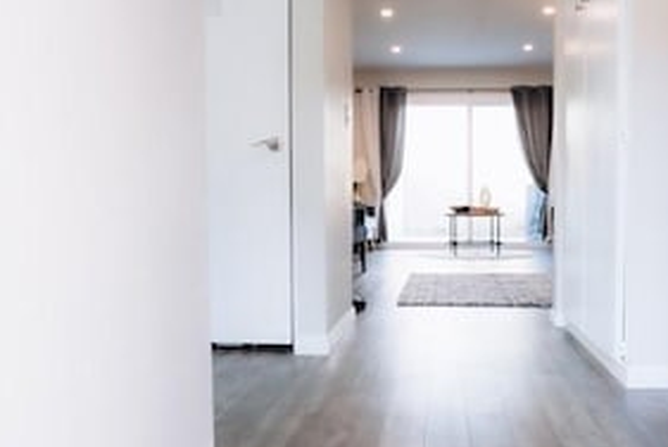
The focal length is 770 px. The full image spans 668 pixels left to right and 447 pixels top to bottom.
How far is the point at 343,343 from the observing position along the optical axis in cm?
368

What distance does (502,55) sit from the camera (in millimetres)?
9521

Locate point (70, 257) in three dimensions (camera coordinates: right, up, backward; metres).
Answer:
(-0.36, -0.05, -1.09)

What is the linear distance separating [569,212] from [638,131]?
3.90 ft

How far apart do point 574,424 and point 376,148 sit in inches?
329

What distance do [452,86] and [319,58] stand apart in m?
7.24

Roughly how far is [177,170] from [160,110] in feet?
0.43

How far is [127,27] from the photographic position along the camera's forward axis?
4.28 feet

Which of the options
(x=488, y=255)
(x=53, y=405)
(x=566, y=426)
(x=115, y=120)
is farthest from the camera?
(x=488, y=255)

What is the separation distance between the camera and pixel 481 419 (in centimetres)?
234

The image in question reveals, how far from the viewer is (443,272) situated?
7.23 metres

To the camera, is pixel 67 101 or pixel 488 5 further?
pixel 488 5

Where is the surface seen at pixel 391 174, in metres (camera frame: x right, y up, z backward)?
(0.80, 0.66, -10.49)

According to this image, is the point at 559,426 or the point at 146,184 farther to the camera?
the point at 559,426

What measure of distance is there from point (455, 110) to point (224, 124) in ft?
24.6

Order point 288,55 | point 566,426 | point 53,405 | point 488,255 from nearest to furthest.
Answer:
1. point 53,405
2. point 566,426
3. point 288,55
4. point 488,255

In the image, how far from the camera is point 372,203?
10516 mm

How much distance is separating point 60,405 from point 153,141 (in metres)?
0.53

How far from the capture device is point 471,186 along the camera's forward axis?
10.8 meters

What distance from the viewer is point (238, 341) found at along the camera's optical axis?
3.57 m

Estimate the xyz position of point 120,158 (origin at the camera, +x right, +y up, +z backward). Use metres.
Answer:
(-0.34, 0.10, -1.26)

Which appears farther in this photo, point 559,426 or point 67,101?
point 559,426

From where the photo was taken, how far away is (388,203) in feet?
35.8
